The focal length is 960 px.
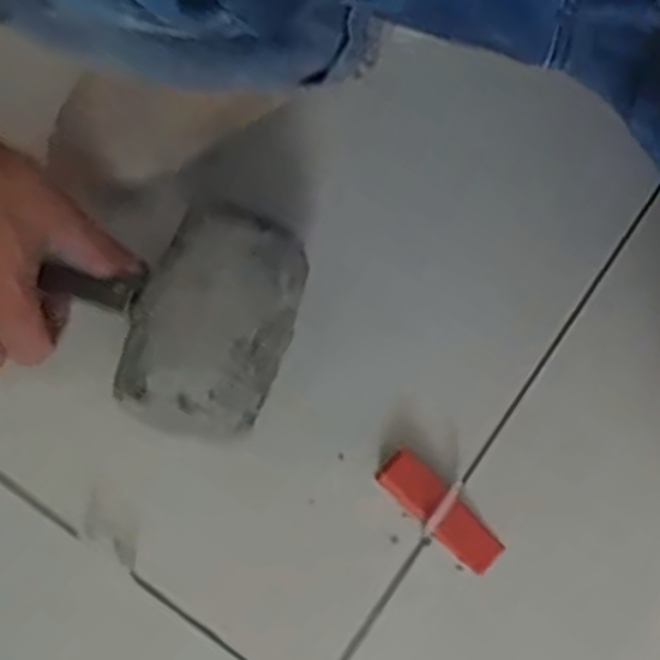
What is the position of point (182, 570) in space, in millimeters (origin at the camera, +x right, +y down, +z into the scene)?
(-74, 121, 477)

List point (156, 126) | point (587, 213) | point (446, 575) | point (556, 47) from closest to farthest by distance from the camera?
1. point (556, 47)
2. point (446, 575)
3. point (156, 126)
4. point (587, 213)

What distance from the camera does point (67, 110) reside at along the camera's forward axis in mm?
529

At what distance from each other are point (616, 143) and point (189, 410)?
31.4cm

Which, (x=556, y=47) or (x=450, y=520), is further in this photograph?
(x=450, y=520)

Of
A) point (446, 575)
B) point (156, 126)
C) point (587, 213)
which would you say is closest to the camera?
point (446, 575)

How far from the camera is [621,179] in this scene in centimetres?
58.7

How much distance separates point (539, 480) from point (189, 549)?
18.6 cm

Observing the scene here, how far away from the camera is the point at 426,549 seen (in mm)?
485

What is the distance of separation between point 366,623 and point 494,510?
8.9cm

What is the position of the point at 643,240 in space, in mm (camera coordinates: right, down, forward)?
(180, -51, 552)

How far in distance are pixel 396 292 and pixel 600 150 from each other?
15.3 centimetres

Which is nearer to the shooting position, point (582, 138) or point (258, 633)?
point (258, 633)

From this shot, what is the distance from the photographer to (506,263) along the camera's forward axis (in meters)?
0.58

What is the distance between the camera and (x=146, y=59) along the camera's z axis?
0.38m

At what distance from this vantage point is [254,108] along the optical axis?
21.73 inches

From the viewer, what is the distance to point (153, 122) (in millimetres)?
528

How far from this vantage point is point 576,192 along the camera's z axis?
0.58 meters

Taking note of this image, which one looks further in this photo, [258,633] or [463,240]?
[463,240]

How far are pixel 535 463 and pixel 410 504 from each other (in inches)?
2.92

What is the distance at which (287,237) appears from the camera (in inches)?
18.58

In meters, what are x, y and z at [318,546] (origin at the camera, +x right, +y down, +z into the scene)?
(-0.006, 0.111, 0.487)

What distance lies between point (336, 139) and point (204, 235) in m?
0.12
